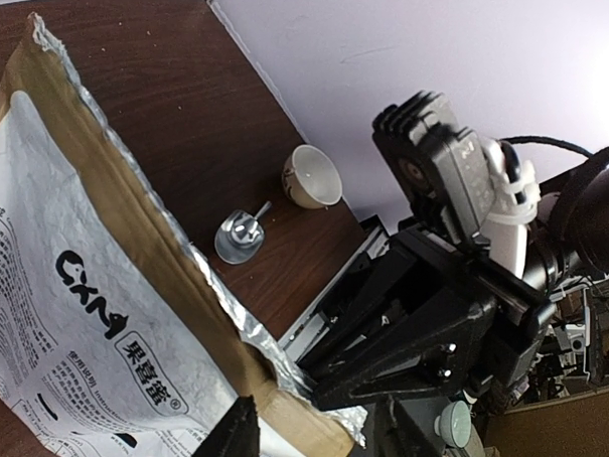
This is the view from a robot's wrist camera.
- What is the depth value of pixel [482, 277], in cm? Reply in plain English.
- Seen from the camera, pixel [482, 277] lies at a depth of 14.1 centimeters.
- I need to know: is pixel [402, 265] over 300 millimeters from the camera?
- nope
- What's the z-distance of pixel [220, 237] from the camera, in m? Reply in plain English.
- Relative to the camera, pixel [220, 237] sits at a depth of 0.397 meters.
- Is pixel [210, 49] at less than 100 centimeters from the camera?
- yep
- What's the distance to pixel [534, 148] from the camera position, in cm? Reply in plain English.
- From the viewpoint of this photo, pixel [534, 148] is 53.2 centimeters away.
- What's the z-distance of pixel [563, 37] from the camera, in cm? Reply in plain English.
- Measured from the camera, pixel [563, 37] is 41.5 centimeters away.
